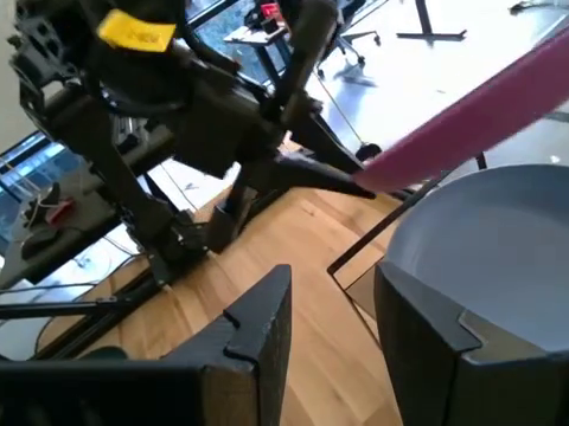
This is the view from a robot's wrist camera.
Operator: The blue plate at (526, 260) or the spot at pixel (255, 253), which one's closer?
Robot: the blue plate at (526, 260)
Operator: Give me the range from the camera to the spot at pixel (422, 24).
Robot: around 327.1 centimetres
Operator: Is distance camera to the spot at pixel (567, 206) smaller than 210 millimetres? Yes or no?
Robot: no
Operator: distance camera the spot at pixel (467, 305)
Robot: around 30.4 centimetres
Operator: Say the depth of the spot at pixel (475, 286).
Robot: around 31.3 centimetres
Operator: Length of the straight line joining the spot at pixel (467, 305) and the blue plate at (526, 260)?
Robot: around 6.3 centimetres
